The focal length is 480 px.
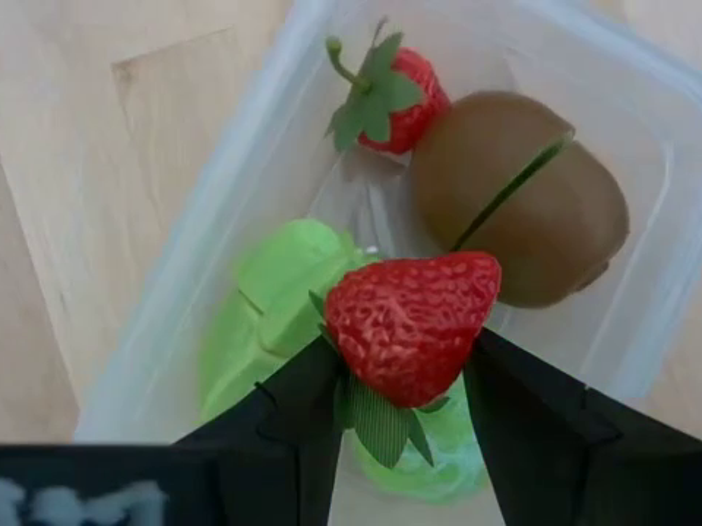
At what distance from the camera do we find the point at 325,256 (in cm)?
12.6

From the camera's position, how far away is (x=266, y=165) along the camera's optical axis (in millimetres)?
172

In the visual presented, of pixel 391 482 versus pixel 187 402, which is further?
pixel 187 402

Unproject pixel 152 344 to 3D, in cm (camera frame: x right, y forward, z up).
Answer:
(-7.0, 16.8, -2.9)

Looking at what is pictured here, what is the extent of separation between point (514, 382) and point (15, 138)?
7.35 inches

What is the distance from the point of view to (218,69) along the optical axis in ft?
0.57

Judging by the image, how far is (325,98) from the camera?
0.569ft

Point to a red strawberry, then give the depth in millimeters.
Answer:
[413, 313], 88 millimeters

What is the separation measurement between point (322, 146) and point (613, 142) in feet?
0.35

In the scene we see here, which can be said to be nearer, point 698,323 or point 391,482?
point 391,482

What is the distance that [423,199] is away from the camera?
0.449 feet

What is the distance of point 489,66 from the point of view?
174mm

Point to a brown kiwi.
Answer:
[519, 197]

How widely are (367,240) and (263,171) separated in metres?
0.04

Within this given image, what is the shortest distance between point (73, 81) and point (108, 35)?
0.02 m

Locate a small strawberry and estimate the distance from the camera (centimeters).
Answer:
(392, 94), 13.8 centimeters

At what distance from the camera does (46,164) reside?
0.17 metres

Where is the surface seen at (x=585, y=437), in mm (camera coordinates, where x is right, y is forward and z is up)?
(29, 58, -22)

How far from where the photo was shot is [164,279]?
169 mm

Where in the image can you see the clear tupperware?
(677, 133)

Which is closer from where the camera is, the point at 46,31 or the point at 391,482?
the point at 391,482
